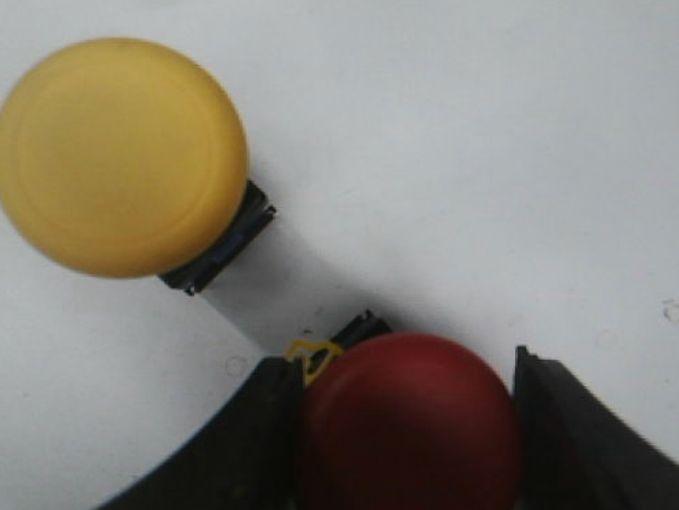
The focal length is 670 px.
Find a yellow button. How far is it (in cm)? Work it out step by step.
Location: (120, 148)
Edge pixels: (119, 39), (119, 276)
Apparent size = 276 - 39 = 237 px
Actual size: about 3.8 cm
Distance from the camera = focal length * actual size / apparent size = 670 * 3.8 / 237 = 10.7 cm
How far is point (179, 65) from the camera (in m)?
0.11
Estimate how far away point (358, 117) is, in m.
0.19
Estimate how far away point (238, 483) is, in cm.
7.9
